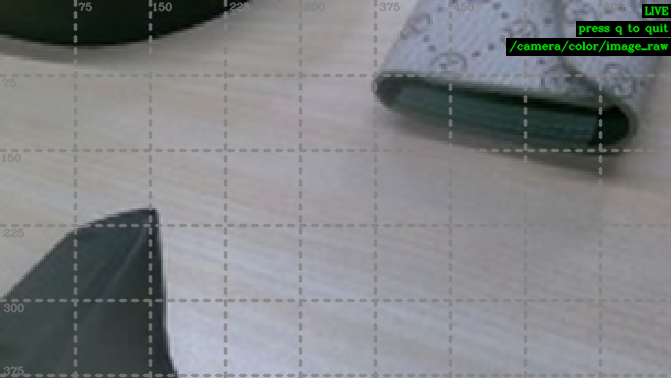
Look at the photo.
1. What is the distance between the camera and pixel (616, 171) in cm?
approximately 17.8 centimeters
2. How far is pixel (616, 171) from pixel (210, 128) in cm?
approximately 10.8 centimeters
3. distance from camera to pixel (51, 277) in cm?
approximately 8.0 centimeters
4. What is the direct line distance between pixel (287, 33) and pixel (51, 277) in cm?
approximately 16.2 centimeters
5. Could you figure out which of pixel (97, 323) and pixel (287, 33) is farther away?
pixel (287, 33)
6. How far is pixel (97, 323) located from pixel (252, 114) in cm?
approximately 14.3 centimeters
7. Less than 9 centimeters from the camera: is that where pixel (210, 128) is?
no
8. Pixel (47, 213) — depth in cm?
approximately 20.9 centimeters
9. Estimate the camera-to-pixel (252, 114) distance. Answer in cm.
approximately 21.5 centimeters
